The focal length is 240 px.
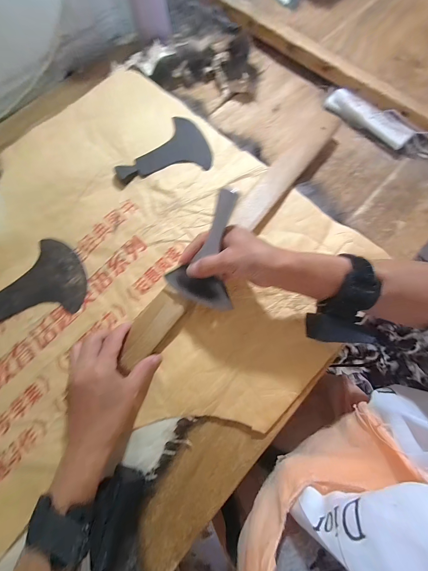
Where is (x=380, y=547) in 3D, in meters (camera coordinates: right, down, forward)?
(0.095, 0.147, 0.144)

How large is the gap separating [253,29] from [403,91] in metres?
0.30

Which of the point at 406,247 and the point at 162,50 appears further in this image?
the point at 162,50

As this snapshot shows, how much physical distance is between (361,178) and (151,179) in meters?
0.35

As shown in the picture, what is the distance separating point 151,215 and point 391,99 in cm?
43.9

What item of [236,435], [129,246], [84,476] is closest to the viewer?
[84,476]

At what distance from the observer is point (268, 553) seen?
0.20 m

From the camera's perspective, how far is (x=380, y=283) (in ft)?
0.77

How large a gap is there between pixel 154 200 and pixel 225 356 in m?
0.26

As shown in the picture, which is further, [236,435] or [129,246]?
[129,246]

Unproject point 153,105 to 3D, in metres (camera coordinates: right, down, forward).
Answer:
(-0.109, -0.326, 0.401)

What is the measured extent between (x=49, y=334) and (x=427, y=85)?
70.3 cm

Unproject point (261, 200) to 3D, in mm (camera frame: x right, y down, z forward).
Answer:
(71, -129, 345)

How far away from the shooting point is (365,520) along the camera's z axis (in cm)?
15.9

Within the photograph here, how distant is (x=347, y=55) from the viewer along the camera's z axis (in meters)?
0.40

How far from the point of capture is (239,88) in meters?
0.41

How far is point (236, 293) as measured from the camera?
327 mm

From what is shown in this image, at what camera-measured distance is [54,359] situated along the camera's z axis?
0.31m

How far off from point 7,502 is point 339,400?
43.6 centimetres

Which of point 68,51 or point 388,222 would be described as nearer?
point 388,222

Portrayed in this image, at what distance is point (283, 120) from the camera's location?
1.309 ft

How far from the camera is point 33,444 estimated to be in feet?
0.94

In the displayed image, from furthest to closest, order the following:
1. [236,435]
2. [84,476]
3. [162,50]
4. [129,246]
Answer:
[162,50]
[129,246]
[236,435]
[84,476]
